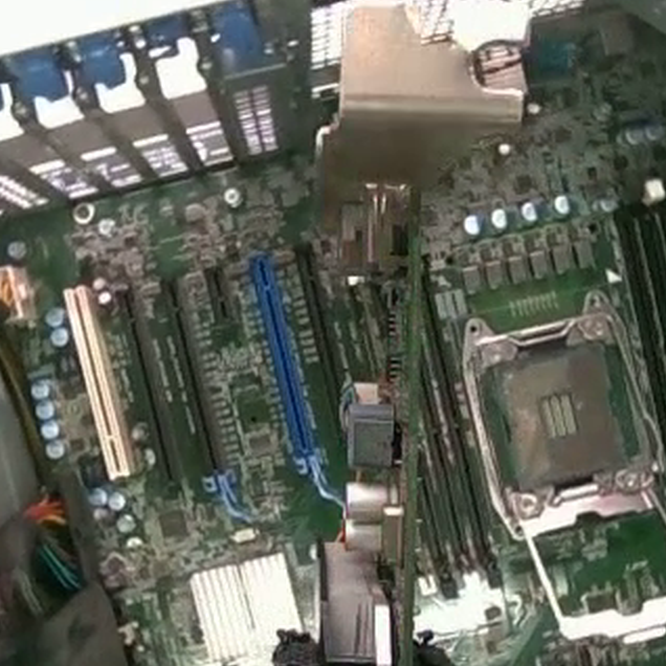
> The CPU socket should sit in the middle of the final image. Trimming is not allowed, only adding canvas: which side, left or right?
right
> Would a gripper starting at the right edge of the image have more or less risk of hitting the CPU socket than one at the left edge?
more
